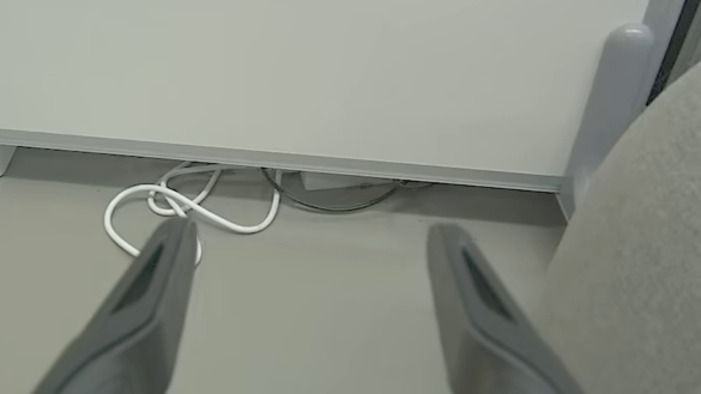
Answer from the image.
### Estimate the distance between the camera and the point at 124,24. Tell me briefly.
Somewhere near 557 millimeters.

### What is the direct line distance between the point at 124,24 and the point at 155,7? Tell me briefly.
Roughly 39 millimeters in a straight line.

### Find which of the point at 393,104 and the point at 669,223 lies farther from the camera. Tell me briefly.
Probably the point at 393,104.

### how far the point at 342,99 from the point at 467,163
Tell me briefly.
148 millimeters or so.

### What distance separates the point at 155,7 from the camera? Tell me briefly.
Close to 544 millimeters.

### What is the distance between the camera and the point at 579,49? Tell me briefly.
540 millimeters or so.

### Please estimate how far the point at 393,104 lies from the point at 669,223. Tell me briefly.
~385 millimeters

